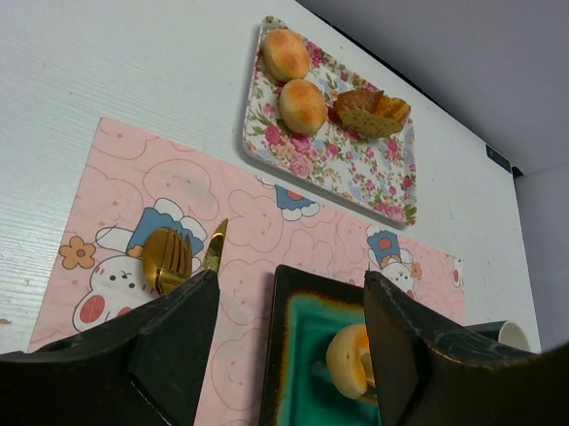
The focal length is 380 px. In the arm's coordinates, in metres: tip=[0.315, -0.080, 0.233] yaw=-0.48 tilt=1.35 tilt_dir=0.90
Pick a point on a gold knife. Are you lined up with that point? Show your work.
Gold knife: pixel (212, 259)
Spot straight below the gripper: (130, 336)
Error right in the picture ≈ 0.060 m
Error up in the picture ≈ 0.077 m
Picture right, in the arm's axes = (cos(yaw), sin(yaw)) = (cos(-0.48), sin(-0.48)) = (0.887, -0.462)
Picture up, in the arm's axes = (-sin(yaw), cos(yaw)) = (0.462, 0.887)
Move = error right · picture right + error up · picture up = 0.060 · (0.887, -0.462) + 0.077 · (0.462, 0.887) = (0.089, 0.041) m
Target = tip + move = (0.315, -0.080) + (0.089, 0.041) = (0.404, -0.039) m
Length of the move = √(0.089² + 0.041²) = 0.098 m
Lined up (within 0.02 m)? 0.098 ≥ 0.02, so no
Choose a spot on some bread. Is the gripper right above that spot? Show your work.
Bread: pixel (303, 107)
Spot straight below the gripper: (130, 336)
Error right in the picture ≈ 0.133 m
Error up in the picture ≈ 0.268 m
Picture right, in the arm's axes = (cos(yaw), sin(yaw)) = (cos(-0.48), sin(-0.48)) = (0.887, -0.462)
Picture up, in the arm's axes = (-sin(yaw), cos(yaw)) = (0.462, 0.887)
Move = error right · picture right + error up · picture up = 0.133 · (0.887, -0.462) + 0.268 · (0.462, 0.887) = (0.242, 0.176) m
Target = tip + move = (0.315, -0.080) + (0.242, 0.176) = (0.557, 0.096) m
Length of the move = √(0.242² + 0.176²) = 0.299 m
Lined up (within 0.02 m)? 0.299 ≥ 0.02, so no
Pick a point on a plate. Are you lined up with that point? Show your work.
Plate: pixel (367, 172)
Spot straight below the gripper: (130, 336)
Error right in the picture ≈ 0.275 m
Error up in the picture ≈ 0.251 m
Picture right, in the arm's axes = (cos(yaw), sin(yaw)) = (cos(-0.48), sin(-0.48)) = (0.887, -0.462)
Picture up, in the arm's axes = (-sin(yaw), cos(yaw)) = (0.462, 0.887)
Move = error right · picture right + error up · picture up = 0.275 · (0.887, -0.462) + 0.251 · (0.462, 0.887) = (0.360, 0.096) m
Target = tip + move = (0.315, -0.080) + (0.360, 0.096) = (0.675, 0.016) m
Length of the move = √(0.360² + 0.096²) = 0.373 m
Lined up (within 0.02 m)? 0.373 ≥ 0.02, so no
